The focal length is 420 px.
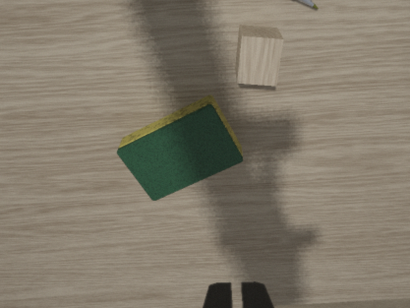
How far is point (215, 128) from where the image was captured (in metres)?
0.402

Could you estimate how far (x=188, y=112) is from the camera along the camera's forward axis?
40.4 cm

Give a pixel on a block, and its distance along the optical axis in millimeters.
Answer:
[259,55], 355 millimeters

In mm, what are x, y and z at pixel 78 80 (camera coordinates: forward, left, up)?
(412, 122, 72)

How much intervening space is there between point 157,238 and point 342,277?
0.248m

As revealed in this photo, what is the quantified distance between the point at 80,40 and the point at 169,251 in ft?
0.888

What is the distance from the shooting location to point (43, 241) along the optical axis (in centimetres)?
51.8

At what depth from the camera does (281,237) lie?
1.673 ft

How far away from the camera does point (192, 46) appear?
0.392 m

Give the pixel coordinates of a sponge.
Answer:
(181, 149)

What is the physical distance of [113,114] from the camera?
1.410 feet

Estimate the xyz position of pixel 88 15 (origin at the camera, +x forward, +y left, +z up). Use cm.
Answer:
(38.0, 10.5, 12.5)

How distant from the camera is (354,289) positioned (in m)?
0.554

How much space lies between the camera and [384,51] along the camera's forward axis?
39.0 cm
